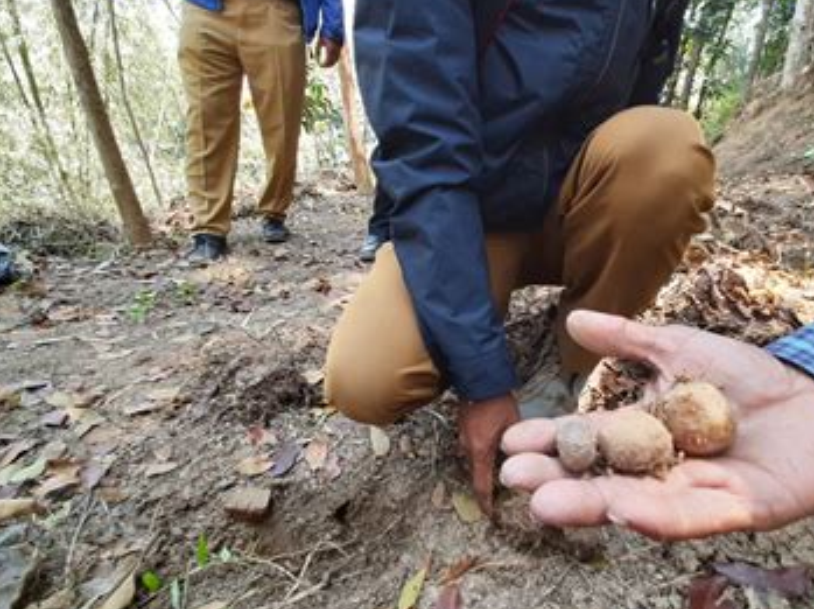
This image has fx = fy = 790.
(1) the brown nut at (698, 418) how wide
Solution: Approximately 3.1 centimeters.
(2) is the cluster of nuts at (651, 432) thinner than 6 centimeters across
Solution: yes
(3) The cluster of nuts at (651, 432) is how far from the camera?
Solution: Around 38.4 centimeters.
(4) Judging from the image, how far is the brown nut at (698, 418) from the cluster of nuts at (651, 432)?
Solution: About 2.3 centimeters apart.
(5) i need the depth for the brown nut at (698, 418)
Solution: That's 38.0 centimeters.
